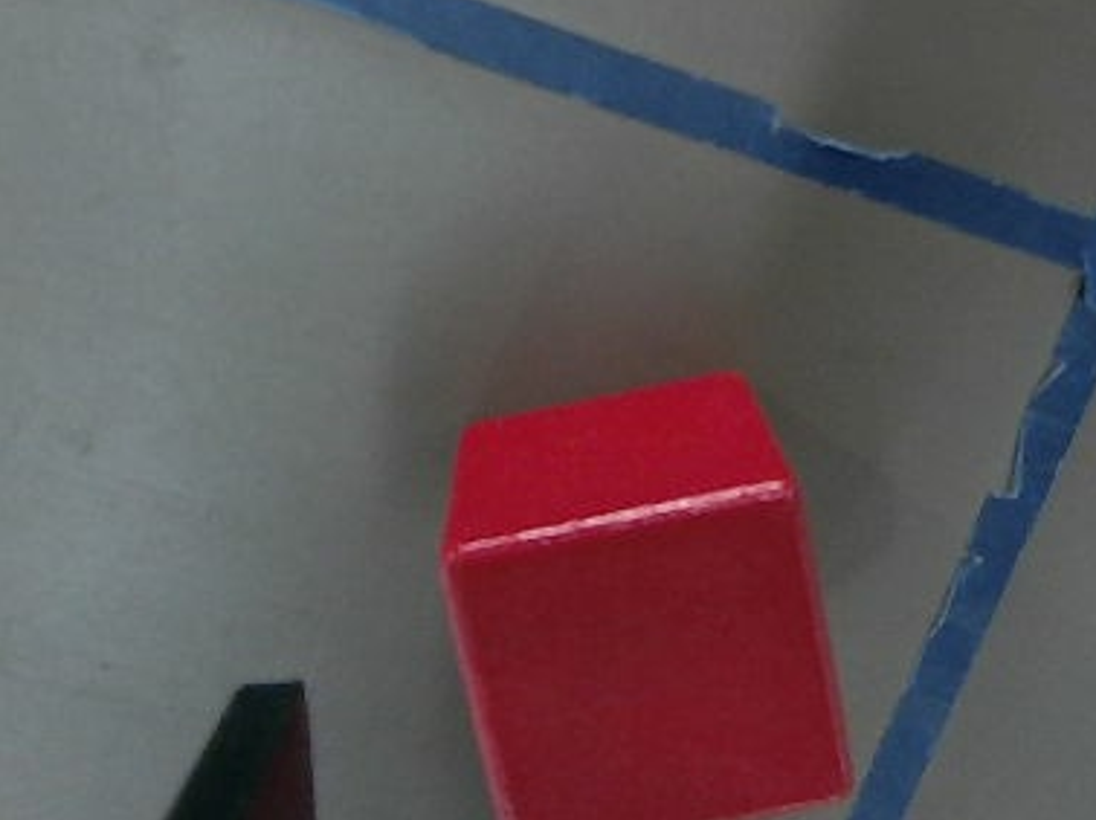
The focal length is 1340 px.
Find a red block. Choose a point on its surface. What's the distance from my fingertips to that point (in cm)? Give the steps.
Where the fingertips would meet: pixel (709, 707), depth ~ 16.0 cm
Red block: pixel (627, 546), depth ~ 17.8 cm
Forward = object depth - fingertip depth = 17.8 - 16.0 = 1.8 cm
Right of the fingertips ~ -0.9 cm
Down from the fingertips ~ -1.5 cm
Total distance = sqrt(forward**2 + right**2 + down**2) = sqrt(1.8**2 + (-0.9)**2 + (-1.5)**2) = 2.5 cm
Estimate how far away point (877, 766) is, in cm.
24.1
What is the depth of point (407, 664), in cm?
23.2
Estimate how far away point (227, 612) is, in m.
0.228
